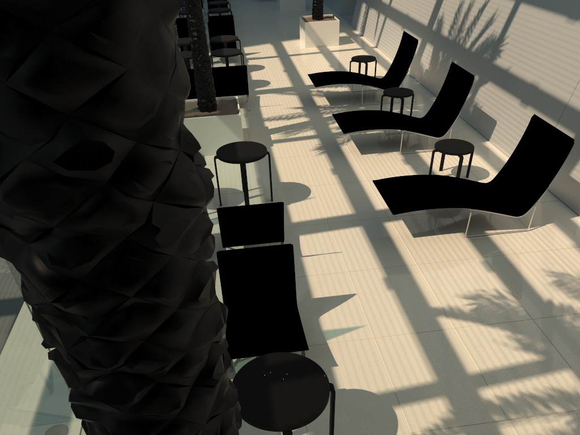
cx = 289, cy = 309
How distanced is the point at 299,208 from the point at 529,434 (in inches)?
166

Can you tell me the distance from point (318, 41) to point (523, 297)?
11.9 m

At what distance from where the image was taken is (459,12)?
9.77 meters

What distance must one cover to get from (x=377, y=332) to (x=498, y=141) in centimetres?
526

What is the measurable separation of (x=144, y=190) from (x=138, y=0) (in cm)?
16

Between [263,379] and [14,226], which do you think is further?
[263,379]

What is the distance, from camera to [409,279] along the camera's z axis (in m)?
5.56

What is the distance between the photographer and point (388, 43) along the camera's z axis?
43.3ft

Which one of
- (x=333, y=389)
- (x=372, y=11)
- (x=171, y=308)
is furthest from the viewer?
(x=372, y=11)

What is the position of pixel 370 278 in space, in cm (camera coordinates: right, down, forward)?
(91, -34, 559)

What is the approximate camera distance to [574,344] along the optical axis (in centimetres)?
469

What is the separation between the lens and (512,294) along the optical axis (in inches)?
209

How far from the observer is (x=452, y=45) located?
995cm

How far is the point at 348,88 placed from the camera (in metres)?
11.2

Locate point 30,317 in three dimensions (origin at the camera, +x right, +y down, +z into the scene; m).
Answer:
(-1.78, 0.06, 3.39)

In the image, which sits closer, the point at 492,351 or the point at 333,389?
the point at 333,389

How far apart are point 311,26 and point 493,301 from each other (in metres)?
11.9

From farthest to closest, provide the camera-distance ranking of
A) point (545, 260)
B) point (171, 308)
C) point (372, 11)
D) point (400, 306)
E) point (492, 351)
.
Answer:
point (372, 11) > point (545, 260) > point (400, 306) > point (492, 351) > point (171, 308)

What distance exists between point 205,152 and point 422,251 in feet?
14.4

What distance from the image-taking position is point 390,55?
42.8ft

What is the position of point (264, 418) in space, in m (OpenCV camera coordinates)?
(-0.17, 0.70, 3.18)

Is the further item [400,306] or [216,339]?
[400,306]

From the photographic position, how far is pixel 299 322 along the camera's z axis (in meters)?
4.62
